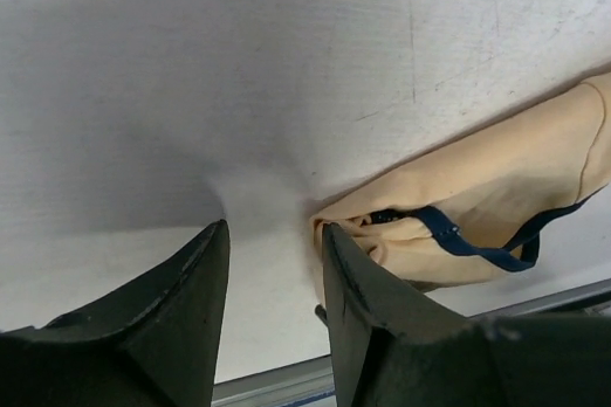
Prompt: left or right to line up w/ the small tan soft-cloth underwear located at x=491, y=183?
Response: right

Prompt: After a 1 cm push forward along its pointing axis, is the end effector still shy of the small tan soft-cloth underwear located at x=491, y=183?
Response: yes

